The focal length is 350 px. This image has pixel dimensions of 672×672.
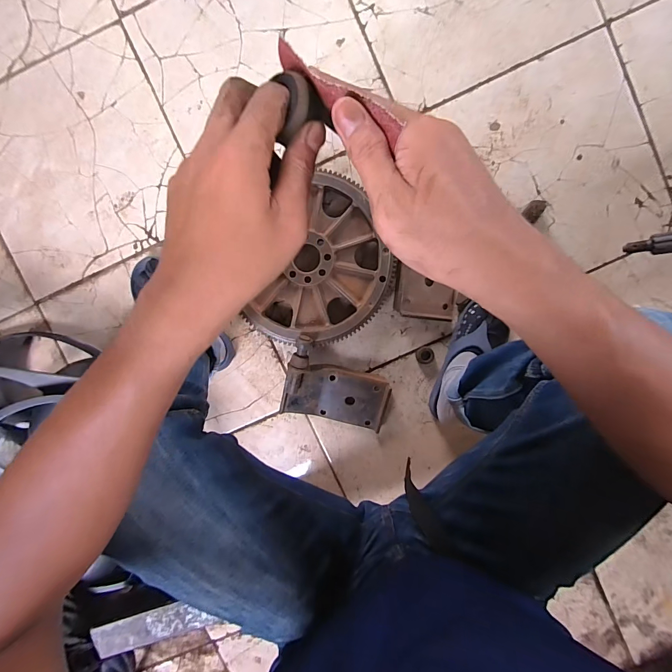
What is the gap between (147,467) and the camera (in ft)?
0.806

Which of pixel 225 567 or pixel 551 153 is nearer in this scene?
pixel 225 567

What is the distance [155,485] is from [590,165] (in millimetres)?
851

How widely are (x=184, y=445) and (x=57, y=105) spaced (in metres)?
0.784

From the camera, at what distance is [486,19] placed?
2.102ft

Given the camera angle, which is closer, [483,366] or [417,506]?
[417,506]

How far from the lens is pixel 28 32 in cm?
67.2

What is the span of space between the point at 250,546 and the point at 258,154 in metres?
0.305

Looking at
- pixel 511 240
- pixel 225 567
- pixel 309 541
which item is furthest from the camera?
pixel 309 541

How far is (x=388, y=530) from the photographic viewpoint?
43.7 cm

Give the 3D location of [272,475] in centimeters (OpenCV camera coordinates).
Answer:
(-7.0, 15.2, 38.3)

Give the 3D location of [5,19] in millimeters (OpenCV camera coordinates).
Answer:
(-631, -605, 672)

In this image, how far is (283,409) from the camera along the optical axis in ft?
2.255

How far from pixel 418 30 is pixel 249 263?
721mm

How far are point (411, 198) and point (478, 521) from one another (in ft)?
1.153

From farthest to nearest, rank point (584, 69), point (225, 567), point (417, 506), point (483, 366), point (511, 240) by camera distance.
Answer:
1. point (584, 69)
2. point (483, 366)
3. point (417, 506)
4. point (225, 567)
5. point (511, 240)

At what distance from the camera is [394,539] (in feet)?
1.391

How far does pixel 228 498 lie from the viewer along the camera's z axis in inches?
11.77

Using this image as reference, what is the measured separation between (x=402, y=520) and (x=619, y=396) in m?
0.328

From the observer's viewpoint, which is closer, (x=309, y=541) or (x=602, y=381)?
(x=602, y=381)

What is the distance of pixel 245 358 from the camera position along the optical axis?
0.710m

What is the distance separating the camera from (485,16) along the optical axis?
0.640m

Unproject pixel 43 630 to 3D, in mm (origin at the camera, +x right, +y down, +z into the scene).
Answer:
(-166, 167, 200)
